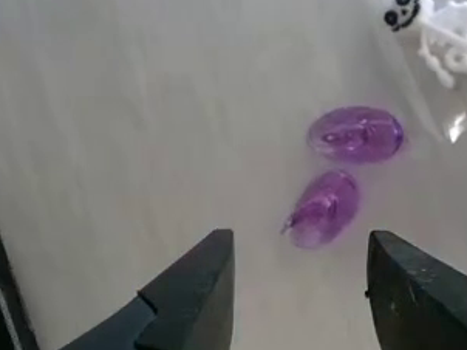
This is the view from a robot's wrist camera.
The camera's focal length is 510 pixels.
To place the small purple cone-shaped trinket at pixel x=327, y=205 at the white skeleton, would a person move it down or up in the picture?
Answer: up
which direction does the small purple cone-shaped trinket need to be dragged to reach the white skeleton, right or left?
Answer: right
is a 3 cm opening between the fingers too small for the small purple cone-shaped trinket? True or false?
Answer: false
